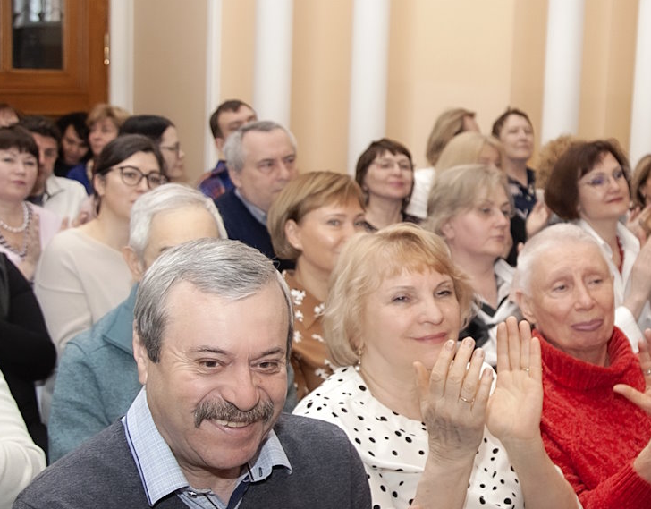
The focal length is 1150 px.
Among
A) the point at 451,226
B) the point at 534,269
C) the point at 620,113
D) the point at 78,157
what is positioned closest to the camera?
the point at 534,269

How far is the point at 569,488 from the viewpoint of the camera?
7.72ft

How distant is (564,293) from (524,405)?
660 millimetres

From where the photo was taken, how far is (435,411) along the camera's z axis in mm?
2006

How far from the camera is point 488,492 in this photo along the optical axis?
7.51 ft

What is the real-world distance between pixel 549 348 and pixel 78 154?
14.6ft

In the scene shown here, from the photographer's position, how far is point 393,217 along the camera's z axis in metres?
5.24

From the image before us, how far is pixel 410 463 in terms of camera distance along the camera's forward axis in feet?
7.45

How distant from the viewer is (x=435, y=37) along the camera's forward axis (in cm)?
746

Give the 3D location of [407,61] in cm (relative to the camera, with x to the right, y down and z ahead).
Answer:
(53, -125, 751)

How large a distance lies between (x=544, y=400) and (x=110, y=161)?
2.08 meters

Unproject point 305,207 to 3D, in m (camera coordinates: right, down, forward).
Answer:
(-0.07, -0.16, 3.82)

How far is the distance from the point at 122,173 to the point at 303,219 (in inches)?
28.6

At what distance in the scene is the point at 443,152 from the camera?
5875 millimetres

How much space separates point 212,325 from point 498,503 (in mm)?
893

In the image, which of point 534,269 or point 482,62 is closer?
point 534,269

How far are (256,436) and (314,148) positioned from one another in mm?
5608

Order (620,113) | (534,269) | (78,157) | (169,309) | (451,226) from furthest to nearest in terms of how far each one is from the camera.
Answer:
(620,113) > (78,157) > (451,226) > (534,269) > (169,309)

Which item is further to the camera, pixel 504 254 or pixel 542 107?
pixel 542 107

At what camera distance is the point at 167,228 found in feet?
10.3

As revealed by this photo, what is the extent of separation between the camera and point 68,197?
555 centimetres

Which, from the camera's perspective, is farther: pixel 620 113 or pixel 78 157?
pixel 620 113

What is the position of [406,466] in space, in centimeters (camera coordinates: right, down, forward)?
(16, 42, 226)
